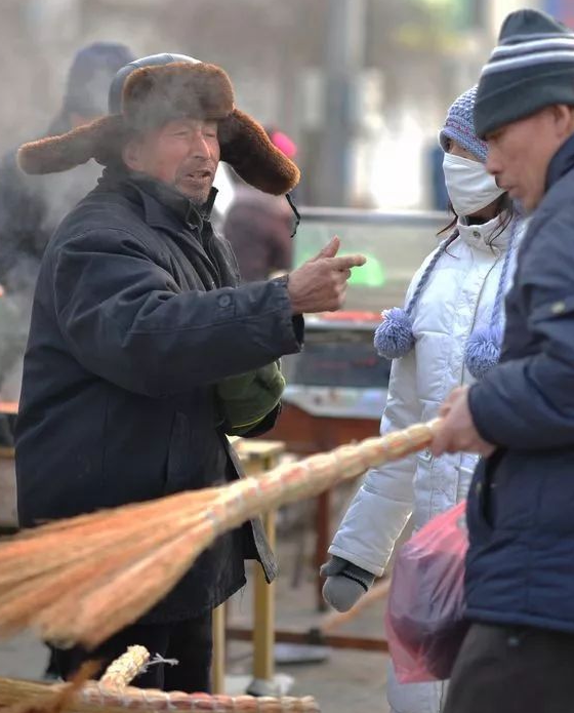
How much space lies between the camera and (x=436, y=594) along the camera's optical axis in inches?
220

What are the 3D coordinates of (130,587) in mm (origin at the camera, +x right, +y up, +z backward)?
(-237, -350, -4665)

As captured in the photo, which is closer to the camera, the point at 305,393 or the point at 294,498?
the point at 294,498

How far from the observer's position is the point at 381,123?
54335 millimetres

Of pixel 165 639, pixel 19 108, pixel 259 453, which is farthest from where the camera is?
pixel 19 108

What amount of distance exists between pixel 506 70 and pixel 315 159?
43532mm

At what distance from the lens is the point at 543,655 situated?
496 cm

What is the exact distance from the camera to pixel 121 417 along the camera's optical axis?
6.09m

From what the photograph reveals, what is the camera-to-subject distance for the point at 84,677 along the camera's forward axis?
5464mm

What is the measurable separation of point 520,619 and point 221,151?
2250 mm

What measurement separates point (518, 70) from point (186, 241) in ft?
4.75

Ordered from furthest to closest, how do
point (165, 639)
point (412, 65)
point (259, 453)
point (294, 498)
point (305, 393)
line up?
point (412, 65) > point (305, 393) > point (259, 453) > point (165, 639) > point (294, 498)

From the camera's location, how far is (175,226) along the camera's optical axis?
6.36 m

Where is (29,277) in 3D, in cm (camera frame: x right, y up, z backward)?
(-93, 28, -1108)

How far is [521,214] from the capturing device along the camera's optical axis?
703 centimetres

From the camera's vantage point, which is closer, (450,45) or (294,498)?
(294,498)

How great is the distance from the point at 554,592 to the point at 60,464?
4.97 ft

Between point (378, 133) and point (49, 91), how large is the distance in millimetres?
30126

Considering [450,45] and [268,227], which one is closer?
[268,227]

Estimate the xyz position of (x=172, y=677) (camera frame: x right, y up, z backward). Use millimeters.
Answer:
(-248, -695, -6668)

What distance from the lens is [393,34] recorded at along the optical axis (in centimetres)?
5360

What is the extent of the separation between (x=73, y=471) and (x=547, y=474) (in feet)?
4.74

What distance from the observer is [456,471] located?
22.7ft
